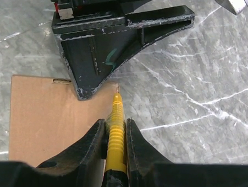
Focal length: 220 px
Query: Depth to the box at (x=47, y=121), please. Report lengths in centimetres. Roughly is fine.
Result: 20 cm
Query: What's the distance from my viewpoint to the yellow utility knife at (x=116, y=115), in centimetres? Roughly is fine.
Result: 15 cm
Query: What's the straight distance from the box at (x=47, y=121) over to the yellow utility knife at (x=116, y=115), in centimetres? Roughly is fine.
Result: 9 cm
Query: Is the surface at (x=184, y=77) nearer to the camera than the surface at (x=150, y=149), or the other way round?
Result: The surface at (x=150, y=149)
